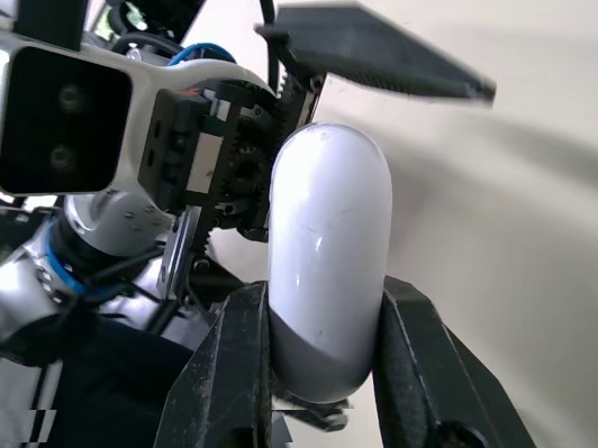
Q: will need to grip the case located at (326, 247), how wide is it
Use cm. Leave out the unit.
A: 2.1
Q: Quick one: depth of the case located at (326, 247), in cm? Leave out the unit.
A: 7.3
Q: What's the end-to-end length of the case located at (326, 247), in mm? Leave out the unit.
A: 50
